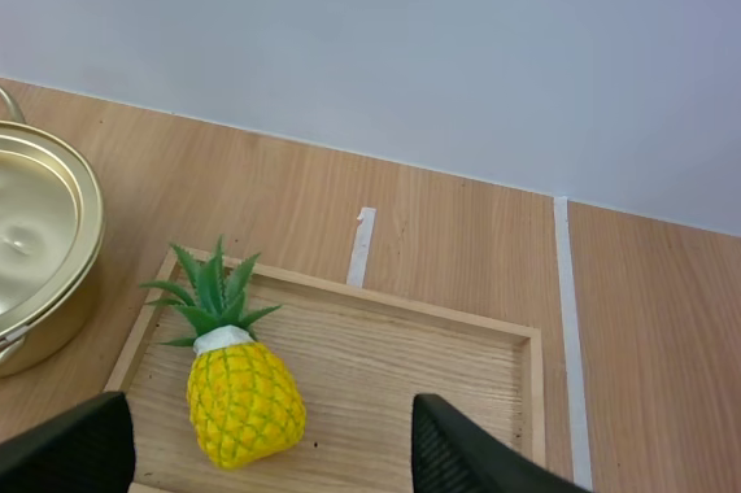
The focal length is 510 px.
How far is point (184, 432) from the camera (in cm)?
29.7
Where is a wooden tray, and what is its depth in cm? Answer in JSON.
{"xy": [361, 352], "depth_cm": 33.7}
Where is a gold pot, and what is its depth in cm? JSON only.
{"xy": [7, 204], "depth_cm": 29.3}
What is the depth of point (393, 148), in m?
0.434
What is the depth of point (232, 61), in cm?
39.1
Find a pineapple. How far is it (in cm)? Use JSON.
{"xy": [243, 397], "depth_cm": 25.4}
